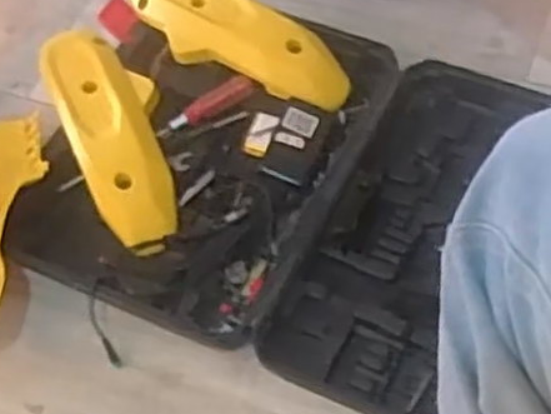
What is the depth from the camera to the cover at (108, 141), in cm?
99.6
